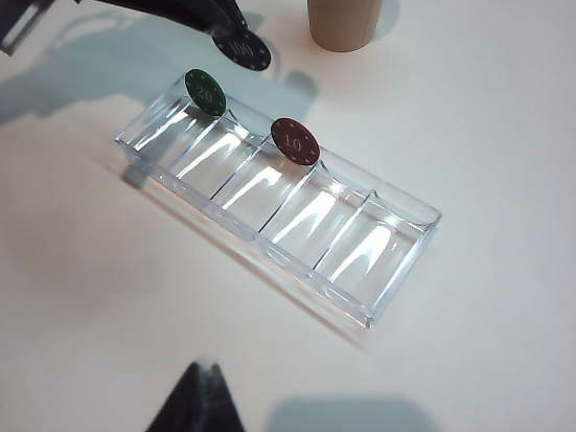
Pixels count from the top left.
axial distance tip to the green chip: 265 millimeters
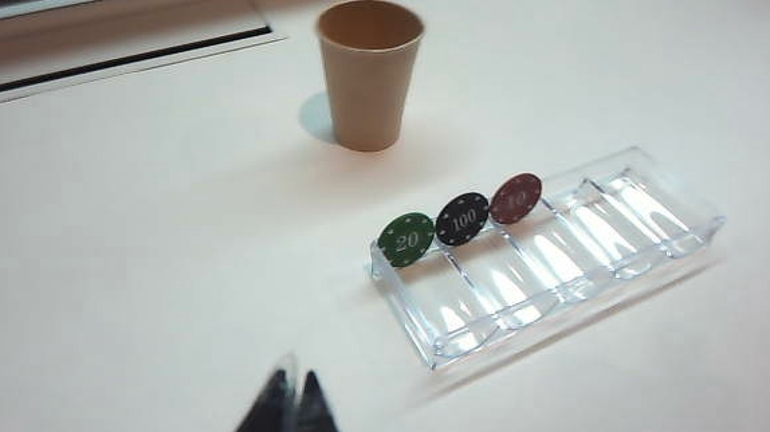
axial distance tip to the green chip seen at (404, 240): 224 millimeters
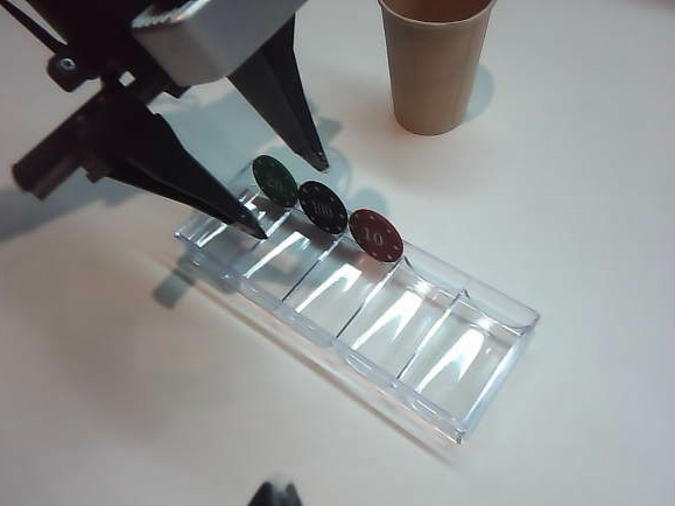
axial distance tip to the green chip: 262 millimeters
